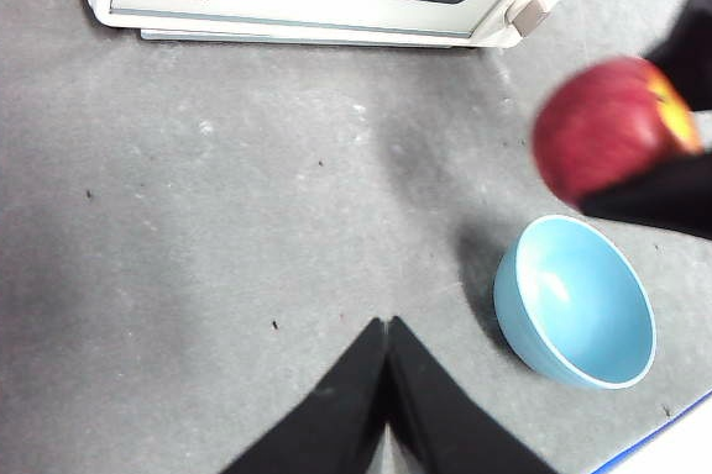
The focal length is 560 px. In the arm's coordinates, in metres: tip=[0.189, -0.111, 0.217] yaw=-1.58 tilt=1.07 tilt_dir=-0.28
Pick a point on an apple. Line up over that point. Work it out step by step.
Apple: pixel (608, 127)
Going straight down, the gripper lands: below the image
Error right in the image ~ 0.119 m
Error up in the image ~ 0.128 m
Image right, in the arm's axes = (cos(yaw), sin(yaw)) = (cos(-1.58), sin(-1.58)) = (-0.009, -1.000)
Image up, in the arm's axes = (-sin(yaw), cos(yaw)) = (1.000, -0.009)
Move = error right * image right + error up * image up = 0.119 * (-0.009, -1.000) + 0.128 * (1.000, -0.009) = (0.127, -0.120) m
Target = tip + move = (0.189, -0.111) + (0.127, -0.120) = (0.316, -0.231) m
Distance to move = sqrt(0.127**2 + (-0.120)**2) = 0.175 m
Lined up before moving (within 0.02 m)? 0.175 >= 0.02, so no
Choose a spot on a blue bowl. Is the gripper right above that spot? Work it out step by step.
Blue bowl: pixel (575, 301)
Going straight down, the gripper lands: below the image
Error right in the image ~ 0.249 m
Error up in the image ~ 0.146 m
Image right, in the arm's axes = (cos(yaw), sin(yaw)) = (cos(-1.58), sin(-1.58)) = (-0.009, -1.000)
Image up, in the arm's axes = (-sin(yaw), cos(yaw)) = (1.000, -0.009)
Move = error right * image right + error up * image up = 0.249 * (-0.009, -1.000) + 0.146 * (1.000, -0.009) = (0.144, -0.250) m
Target = tip + move = (0.189, -0.111) + (0.144, -0.250) = (0.333, -0.361) m
Distance to move = sqrt(0.144**2 + (-0.250)**2) = 0.289 m
Lined up (within 0.02 m)? 0.289 >= 0.02, so no
